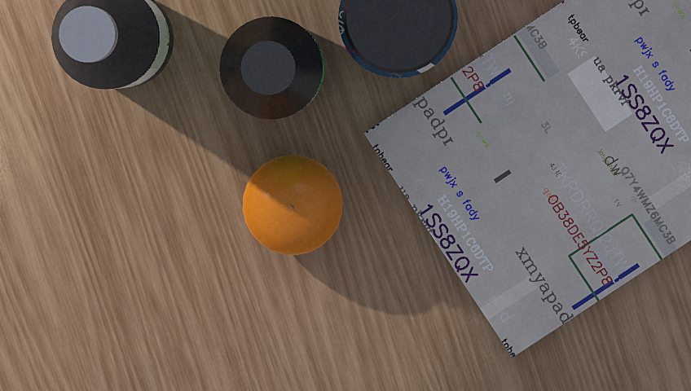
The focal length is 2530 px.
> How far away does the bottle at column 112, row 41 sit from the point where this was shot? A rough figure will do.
1.3 m
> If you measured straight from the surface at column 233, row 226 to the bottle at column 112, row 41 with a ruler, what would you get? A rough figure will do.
0.3 m
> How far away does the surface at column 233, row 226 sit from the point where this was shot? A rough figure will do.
1.6 m
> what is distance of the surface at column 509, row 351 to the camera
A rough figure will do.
1.6 m
